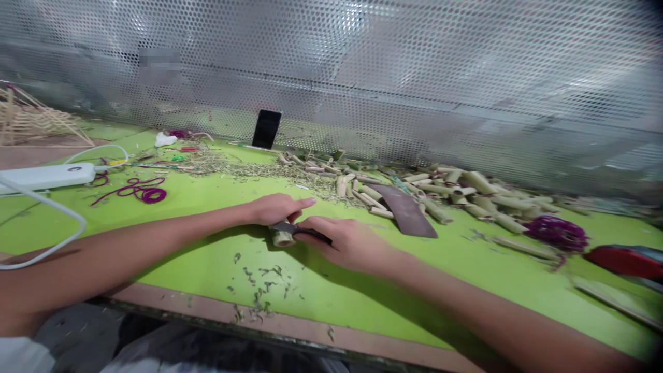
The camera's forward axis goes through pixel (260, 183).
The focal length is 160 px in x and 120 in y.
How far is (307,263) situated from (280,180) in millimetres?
256

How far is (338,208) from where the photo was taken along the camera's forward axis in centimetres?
38.0

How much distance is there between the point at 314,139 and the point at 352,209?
351mm

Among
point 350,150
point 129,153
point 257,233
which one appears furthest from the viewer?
point 350,150

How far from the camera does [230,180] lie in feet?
1.351

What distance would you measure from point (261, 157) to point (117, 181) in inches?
15.00

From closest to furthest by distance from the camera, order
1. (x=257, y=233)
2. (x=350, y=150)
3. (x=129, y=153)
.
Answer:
(x=257, y=233), (x=129, y=153), (x=350, y=150)

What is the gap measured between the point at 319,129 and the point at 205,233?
0.543 m

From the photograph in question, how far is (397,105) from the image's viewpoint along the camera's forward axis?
45.6 cm

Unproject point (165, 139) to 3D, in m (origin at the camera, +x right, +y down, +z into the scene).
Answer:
(-0.294, -0.181, 0.509)

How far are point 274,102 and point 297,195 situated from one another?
1.265 ft

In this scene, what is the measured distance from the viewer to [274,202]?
26.4 cm

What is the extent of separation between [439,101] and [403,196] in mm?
350

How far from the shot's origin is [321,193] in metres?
0.417

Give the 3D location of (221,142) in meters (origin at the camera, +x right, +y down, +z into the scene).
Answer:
(-0.144, -0.207, 0.613)

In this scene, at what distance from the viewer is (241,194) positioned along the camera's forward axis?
1.215 feet

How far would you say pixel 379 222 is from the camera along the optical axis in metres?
0.355

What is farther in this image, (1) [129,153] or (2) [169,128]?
(2) [169,128]

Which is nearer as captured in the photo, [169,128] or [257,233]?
[257,233]

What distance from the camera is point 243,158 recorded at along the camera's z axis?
20.82 inches

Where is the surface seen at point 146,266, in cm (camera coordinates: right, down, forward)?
(-13.0, 12.6, 18.8)

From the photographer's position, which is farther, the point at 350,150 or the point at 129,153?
the point at 350,150

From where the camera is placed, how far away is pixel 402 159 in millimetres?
603
